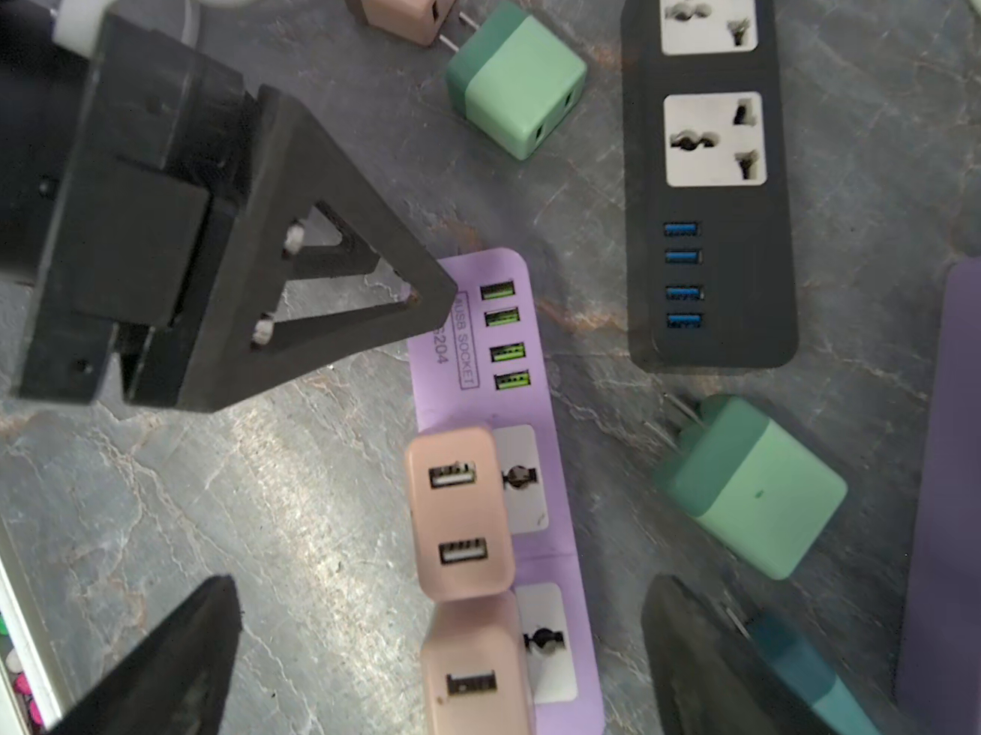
Question: How far should you strafe to line up with the purple strip at (496,351)? Answer in a sentence.
Answer: It comes to 0.024 m right.

Question: How far is the purple strip at (496,351) in front of your fingers, counting only the gripper's forward direction? Answer in a sentence.
Answer: I'd say 0.100 m.

